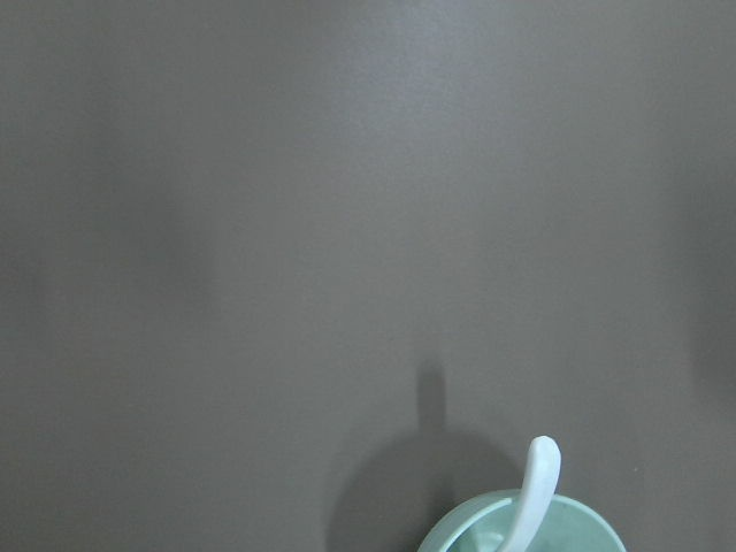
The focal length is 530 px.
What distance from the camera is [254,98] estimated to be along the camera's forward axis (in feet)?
0.987

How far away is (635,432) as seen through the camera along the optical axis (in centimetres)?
36.1

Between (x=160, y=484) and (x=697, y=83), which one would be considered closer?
(x=160, y=484)

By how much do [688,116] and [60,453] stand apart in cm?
45.4

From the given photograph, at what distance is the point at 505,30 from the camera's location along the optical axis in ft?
1.145

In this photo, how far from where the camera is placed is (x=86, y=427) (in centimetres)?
26.8

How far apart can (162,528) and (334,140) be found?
229 millimetres

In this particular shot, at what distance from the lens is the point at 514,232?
0.343 m

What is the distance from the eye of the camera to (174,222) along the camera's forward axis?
0.935ft

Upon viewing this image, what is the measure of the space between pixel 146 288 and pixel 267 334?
0.067 m

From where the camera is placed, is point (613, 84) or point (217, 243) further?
point (613, 84)

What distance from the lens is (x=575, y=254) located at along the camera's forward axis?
35.5 centimetres

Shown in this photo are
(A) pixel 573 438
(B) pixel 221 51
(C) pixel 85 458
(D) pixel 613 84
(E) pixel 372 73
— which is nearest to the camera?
(C) pixel 85 458

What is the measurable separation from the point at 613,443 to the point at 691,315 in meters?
0.110

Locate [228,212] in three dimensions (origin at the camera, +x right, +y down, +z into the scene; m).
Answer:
(-0.077, -0.037, 0.293)

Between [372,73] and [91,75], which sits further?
[372,73]

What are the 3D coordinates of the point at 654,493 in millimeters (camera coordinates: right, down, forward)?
(195, 146, 363)

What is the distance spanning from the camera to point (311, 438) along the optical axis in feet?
0.982

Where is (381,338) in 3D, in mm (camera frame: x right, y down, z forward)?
(7, 35, 314)

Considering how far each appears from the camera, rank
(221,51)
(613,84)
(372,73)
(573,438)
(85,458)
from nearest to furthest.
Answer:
(85,458), (221,51), (372,73), (573,438), (613,84)

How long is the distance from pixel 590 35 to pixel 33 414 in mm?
409

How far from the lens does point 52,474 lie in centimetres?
26.3

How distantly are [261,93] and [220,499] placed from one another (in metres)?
0.223
